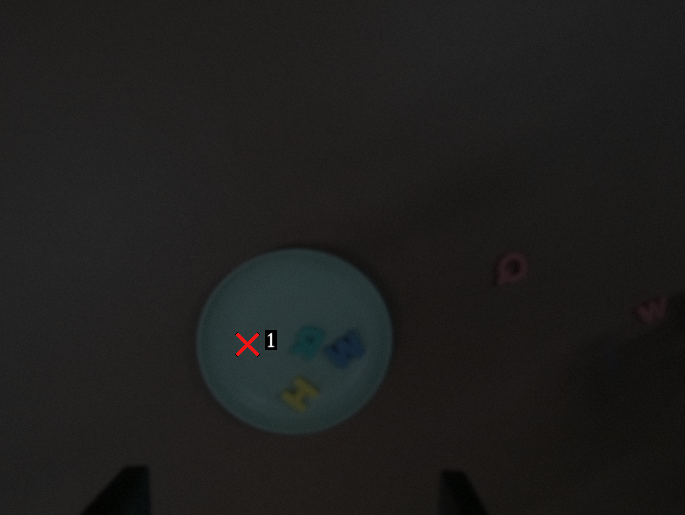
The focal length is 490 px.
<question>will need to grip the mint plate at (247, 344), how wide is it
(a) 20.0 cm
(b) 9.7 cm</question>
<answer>a</answer>
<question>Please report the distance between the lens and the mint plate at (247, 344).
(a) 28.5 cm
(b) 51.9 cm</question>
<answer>b</answer>
